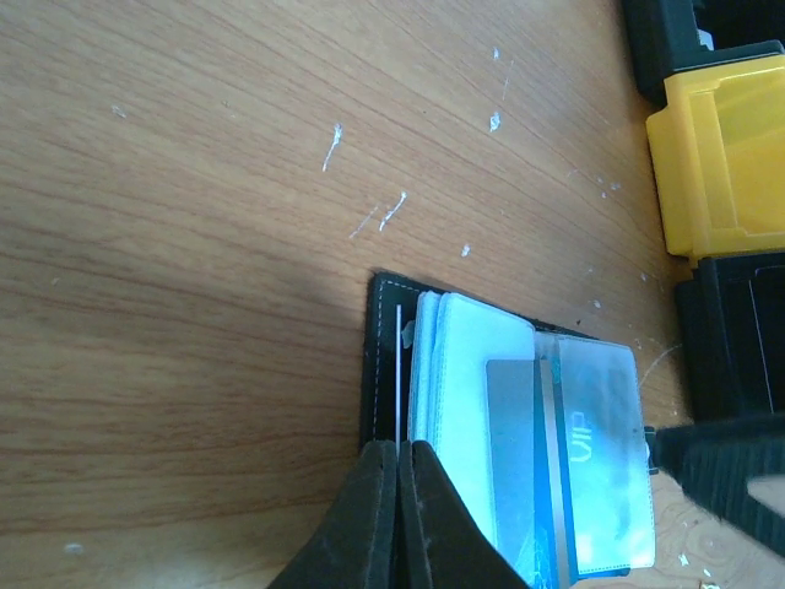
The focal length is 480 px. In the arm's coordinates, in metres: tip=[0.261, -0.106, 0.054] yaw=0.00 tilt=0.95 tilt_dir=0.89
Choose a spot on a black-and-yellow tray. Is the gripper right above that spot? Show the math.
Black-and-yellow tray: pixel (718, 147)
Going straight down, the gripper lands at: (287, 458)
Error right in the image ≈ 0.258 m
Error up in the image ≈ 0.173 m
Image right, in the arm's axes = (cos(yaw), sin(yaw)) = (cos(0.00), sin(0.00)) = (1.000, 0.000)
Image up, in the arm's axes = (-sin(yaw), cos(yaw)) = (0.000, 1.000)
Move = error right × image right + error up × image up = 0.258 × (1.000, 0.000) + 0.173 × (0.000, 1.000) = (0.258, 0.173) m
Target = tip + move = (0.261, -0.106) + (0.258, 0.173) = (0.519, 0.067) m
Distance to move = √(0.258² + 0.173²) = 0.311 m
Lined up (within 0.02 m)? 0.311 ≥ 0.02, so no
